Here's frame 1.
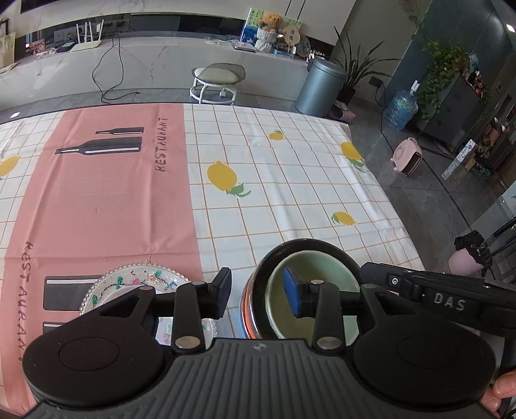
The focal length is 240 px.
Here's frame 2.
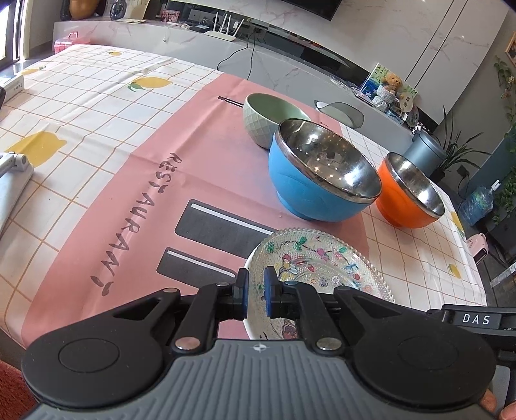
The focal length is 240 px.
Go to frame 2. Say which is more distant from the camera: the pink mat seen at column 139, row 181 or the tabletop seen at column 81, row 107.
The tabletop
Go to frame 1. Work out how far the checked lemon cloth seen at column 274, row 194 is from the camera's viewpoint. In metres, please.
0.390 meters
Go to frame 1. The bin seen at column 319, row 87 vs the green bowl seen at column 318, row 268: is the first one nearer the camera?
No
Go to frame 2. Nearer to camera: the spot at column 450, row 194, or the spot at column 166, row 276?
The spot at column 166, row 276
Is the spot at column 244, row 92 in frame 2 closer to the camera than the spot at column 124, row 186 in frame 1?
No
